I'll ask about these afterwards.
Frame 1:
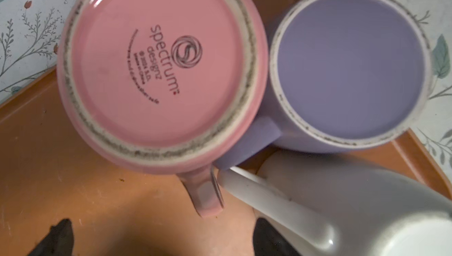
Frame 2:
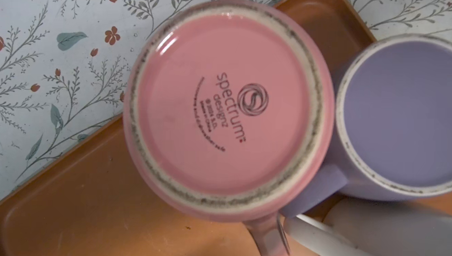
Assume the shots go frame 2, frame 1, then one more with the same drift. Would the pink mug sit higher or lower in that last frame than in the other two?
higher
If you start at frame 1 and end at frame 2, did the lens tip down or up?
up
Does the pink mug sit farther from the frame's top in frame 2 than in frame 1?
yes
